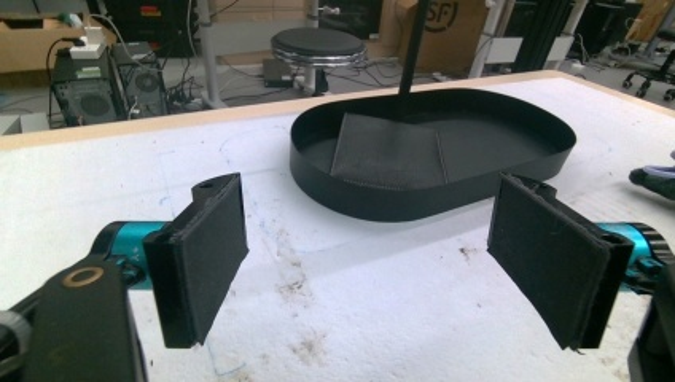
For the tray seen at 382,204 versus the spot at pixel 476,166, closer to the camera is the tray seen at 382,204.
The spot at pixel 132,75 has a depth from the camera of 135.1 centimeters.
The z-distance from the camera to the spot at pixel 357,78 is 239.3 centimeters.
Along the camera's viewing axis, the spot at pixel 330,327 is 18.6 centimeters out.
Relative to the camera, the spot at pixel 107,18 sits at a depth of 208.1 centimeters.
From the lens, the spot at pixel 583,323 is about 7.1 centimeters away.
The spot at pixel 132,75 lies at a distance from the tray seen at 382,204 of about 146.2 centimeters.
